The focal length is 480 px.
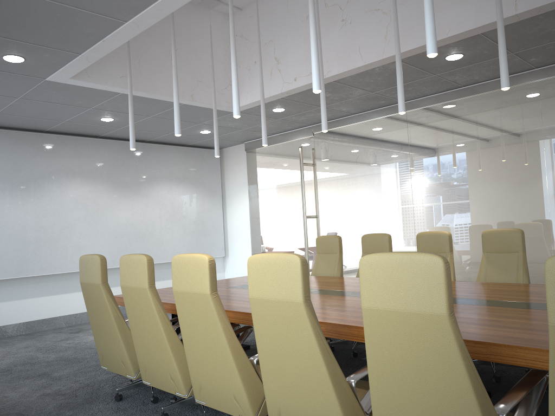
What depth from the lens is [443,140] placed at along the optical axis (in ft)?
24.5

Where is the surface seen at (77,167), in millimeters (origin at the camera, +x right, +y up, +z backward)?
(-3664, 741, -8818)

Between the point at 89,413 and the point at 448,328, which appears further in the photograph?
the point at 89,413

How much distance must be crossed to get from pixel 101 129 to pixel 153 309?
5867 mm

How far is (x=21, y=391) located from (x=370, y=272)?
14.6 ft

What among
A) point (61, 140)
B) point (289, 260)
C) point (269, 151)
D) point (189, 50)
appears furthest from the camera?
point (269, 151)

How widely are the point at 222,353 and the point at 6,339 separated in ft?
20.5

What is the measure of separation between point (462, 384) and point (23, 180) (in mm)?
8046

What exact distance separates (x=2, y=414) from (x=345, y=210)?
6092mm

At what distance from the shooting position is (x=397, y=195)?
26.4ft

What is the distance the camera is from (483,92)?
7008mm

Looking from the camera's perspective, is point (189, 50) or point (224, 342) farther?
point (189, 50)

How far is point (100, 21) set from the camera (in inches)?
171

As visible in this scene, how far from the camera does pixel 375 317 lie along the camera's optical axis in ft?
7.35

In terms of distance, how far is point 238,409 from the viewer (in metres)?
3.24

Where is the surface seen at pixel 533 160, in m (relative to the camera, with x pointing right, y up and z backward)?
(3.50, 0.65, -6.57)

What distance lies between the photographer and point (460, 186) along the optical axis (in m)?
7.29

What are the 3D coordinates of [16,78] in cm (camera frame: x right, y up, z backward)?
(-310, 154, -571)

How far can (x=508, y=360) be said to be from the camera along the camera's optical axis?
2411 millimetres

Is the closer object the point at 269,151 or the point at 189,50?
the point at 189,50

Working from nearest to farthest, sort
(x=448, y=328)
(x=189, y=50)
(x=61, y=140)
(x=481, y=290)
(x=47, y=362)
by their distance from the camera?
(x=448, y=328) → (x=481, y=290) → (x=47, y=362) → (x=189, y=50) → (x=61, y=140)

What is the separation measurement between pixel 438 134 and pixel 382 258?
588 centimetres

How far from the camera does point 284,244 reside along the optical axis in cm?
990
